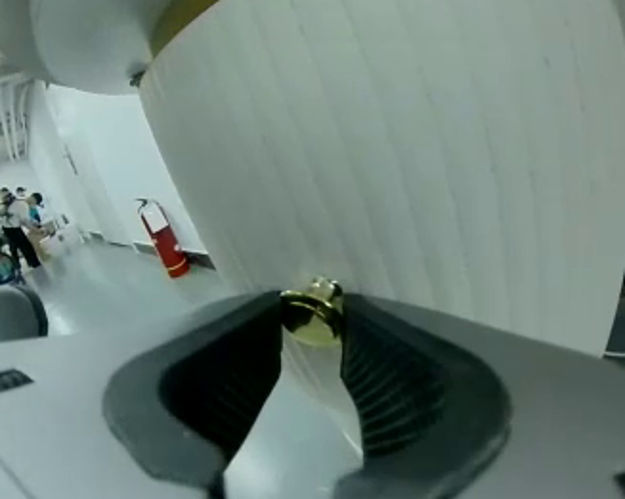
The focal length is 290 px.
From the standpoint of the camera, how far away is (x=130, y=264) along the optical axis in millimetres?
2199

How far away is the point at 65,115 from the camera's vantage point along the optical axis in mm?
2007

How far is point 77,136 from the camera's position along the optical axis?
2026 mm

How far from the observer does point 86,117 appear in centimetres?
167.5

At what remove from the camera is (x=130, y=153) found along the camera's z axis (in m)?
1.478

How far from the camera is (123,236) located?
2.457m

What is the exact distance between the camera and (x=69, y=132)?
7.022 ft

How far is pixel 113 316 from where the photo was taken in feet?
5.164

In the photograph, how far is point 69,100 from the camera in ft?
5.842
